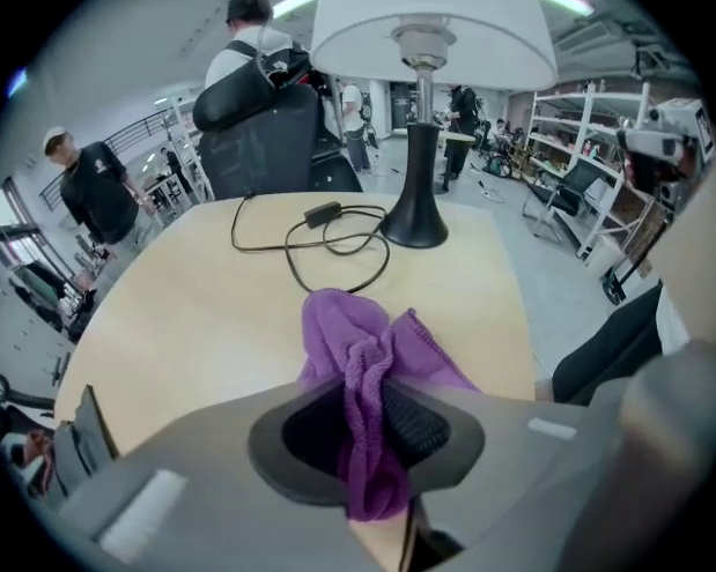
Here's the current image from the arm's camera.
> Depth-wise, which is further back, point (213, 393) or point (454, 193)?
point (454, 193)
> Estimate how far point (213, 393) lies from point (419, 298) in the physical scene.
approx. 8.6 inches
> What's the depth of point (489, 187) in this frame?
approx. 87.0 inches
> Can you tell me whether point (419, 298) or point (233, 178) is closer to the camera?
point (419, 298)
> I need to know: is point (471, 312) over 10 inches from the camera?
no
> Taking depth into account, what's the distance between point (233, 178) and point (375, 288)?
approx. 23.3 inches
